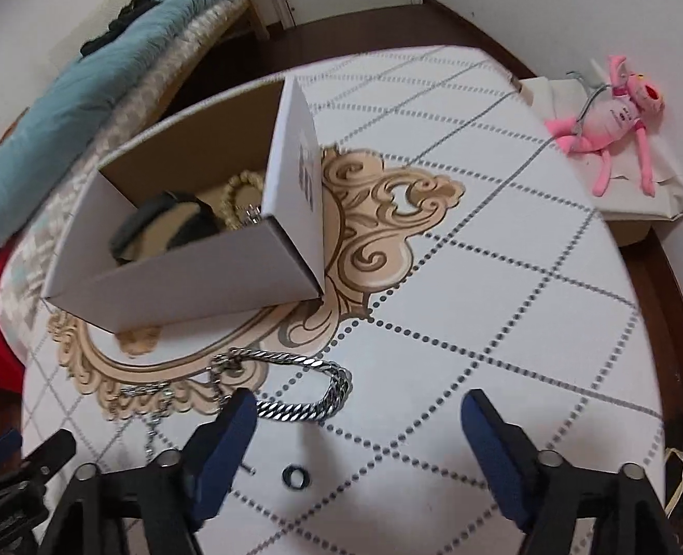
### I'd like the distance from the camera to point (483, 245). Round it.
6 in

### I'd like the distance from the camera to point (183, 198). Round it.
7 in

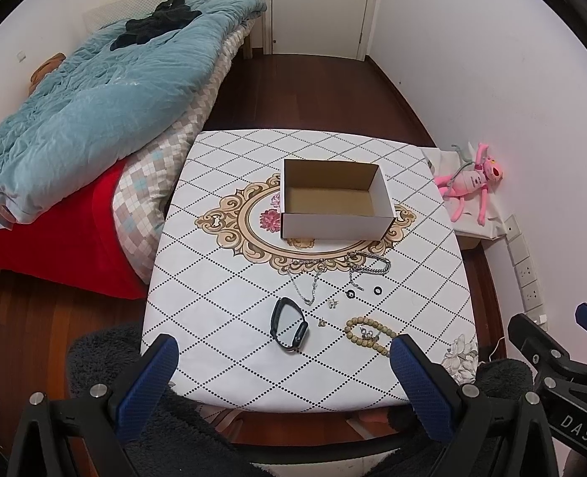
### I'd like the distance from the camera to point (64, 257). Round it.
18 in

### I'd like the distance from the camera to point (332, 60). Round it.
75 in

